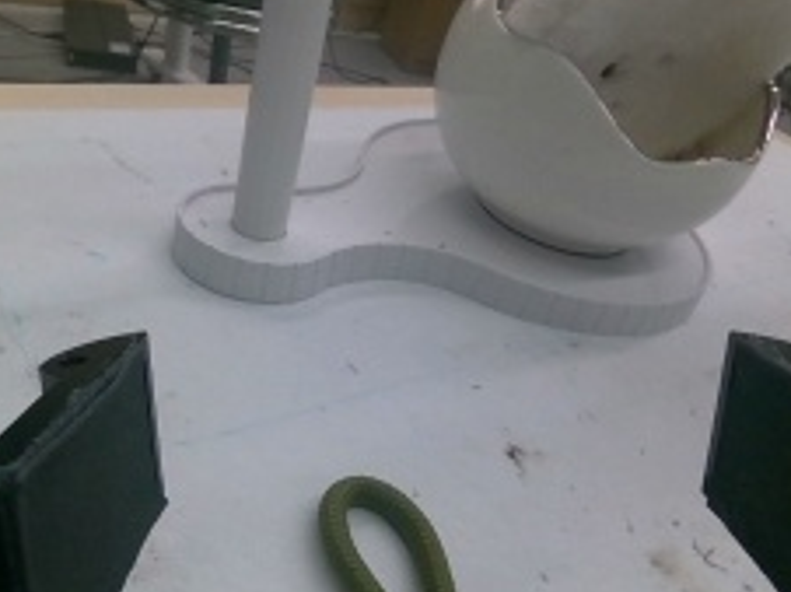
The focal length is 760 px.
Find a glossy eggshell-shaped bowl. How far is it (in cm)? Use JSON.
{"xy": [554, 169], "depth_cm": 27.3}
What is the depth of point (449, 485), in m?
0.210
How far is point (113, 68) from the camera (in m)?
2.031
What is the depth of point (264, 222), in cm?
26.0
